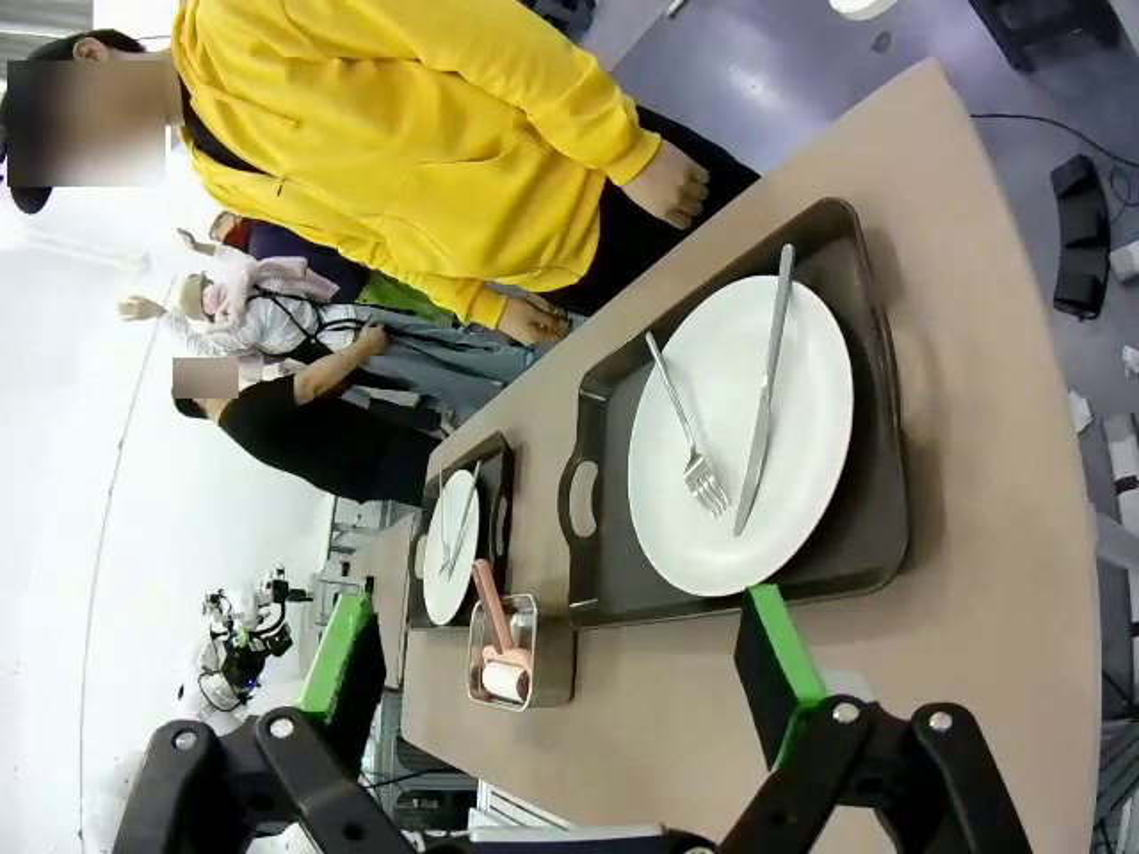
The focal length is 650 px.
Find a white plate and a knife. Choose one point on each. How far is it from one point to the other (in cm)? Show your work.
White plate: at (445, 591), depth ≈ 102.2 cm
Knife: at (760, 435), depth ≈ 46.9 cm
Difference in the image plane ≈ 43.0 cm
Depth difference = 102.2 - 46.9 = 55.3 cm
Distance = sqrt(difference in the image plane^2 + depth difference^2) = sqrt(43.0^2 + 55.3^2) = 70.1 cm
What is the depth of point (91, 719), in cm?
264.2
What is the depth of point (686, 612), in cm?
51.1
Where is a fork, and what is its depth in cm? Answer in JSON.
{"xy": [702, 481], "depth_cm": 52.3}
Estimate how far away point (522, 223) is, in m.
0.794
